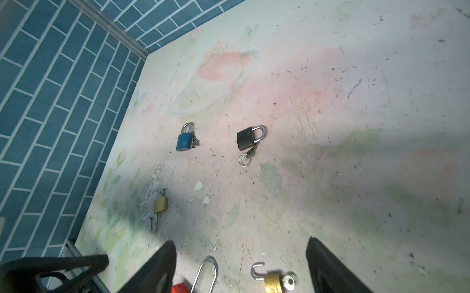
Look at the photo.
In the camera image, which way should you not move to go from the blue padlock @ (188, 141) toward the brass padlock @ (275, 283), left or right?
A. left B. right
A. left

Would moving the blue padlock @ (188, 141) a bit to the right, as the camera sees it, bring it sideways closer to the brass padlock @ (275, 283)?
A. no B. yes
B. yes

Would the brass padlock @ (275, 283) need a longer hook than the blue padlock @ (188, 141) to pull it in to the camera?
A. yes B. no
B. no

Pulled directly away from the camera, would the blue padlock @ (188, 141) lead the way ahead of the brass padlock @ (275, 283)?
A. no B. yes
B. yes

